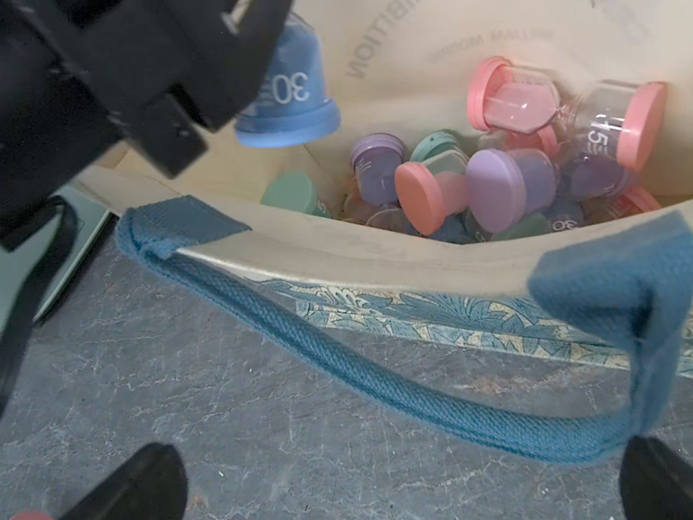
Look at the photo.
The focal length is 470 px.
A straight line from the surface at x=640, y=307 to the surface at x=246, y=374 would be 360 millimetres long.
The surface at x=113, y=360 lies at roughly 510 millimetres from the camera.
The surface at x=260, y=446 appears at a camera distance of 389 millimetres.
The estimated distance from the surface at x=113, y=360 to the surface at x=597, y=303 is 501 millimetres.
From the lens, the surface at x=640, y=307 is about 101 millimetres away.
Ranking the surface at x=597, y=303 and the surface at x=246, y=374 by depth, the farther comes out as the surface at x=246, y=374.
